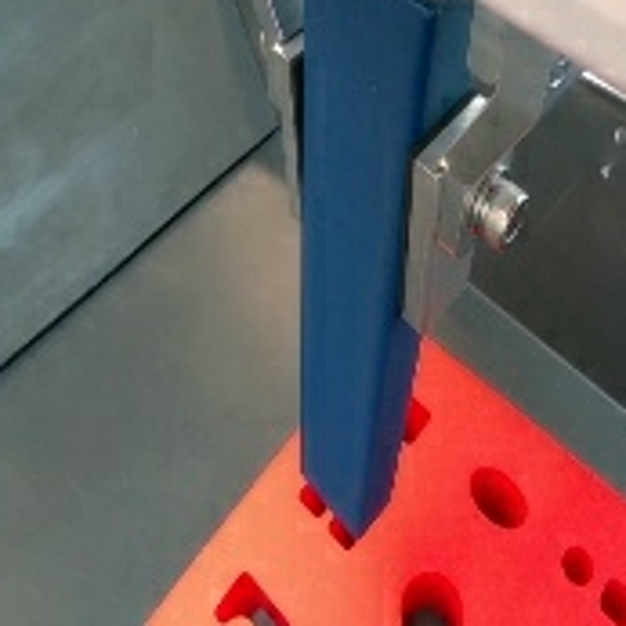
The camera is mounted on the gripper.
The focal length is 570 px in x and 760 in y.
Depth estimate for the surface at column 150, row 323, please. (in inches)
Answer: 19.5 inches
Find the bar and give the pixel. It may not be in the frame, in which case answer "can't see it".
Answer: column 363, row 262
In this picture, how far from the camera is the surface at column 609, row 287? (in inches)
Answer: 15.4 inches
